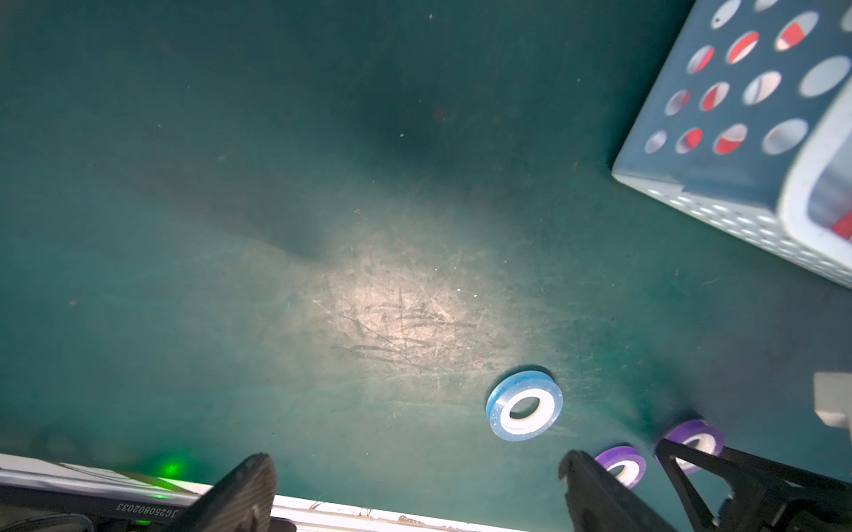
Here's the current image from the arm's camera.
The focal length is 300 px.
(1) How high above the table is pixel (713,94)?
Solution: 36 mm.
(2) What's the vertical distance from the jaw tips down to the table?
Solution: 83 mm.
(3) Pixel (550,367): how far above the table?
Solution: 0 mm.
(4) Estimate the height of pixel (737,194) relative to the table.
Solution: 65 mm.
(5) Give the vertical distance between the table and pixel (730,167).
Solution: 58 mm.
